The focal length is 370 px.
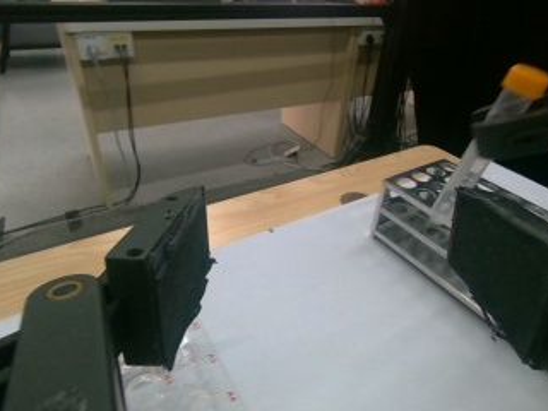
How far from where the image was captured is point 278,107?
1.679 meters

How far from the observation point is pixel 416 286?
34.7 centimetres

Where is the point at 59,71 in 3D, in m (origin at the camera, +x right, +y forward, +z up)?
(-1.782, 3.153, 1.118)

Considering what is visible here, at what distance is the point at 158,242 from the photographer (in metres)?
0.073

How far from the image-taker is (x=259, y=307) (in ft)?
1.053

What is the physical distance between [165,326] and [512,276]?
0.233 feet

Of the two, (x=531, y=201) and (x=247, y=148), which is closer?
(x=531, y=201)

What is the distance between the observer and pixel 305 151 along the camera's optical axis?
209.2 centimetres

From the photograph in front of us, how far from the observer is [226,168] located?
74.91 inches

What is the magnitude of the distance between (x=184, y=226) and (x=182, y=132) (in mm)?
2251

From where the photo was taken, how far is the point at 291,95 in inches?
66.04

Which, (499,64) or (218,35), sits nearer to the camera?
(499,64)

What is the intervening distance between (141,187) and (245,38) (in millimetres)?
800

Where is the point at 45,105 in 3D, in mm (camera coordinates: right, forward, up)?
(-1516, 2525, 666)

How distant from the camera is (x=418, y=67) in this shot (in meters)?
1.392

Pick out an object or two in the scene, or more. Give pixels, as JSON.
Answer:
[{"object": "clear plastic bag", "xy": [185, 381]}]

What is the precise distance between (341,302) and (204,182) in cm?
151.3

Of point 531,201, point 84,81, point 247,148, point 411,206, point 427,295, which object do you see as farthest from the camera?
point 247,148
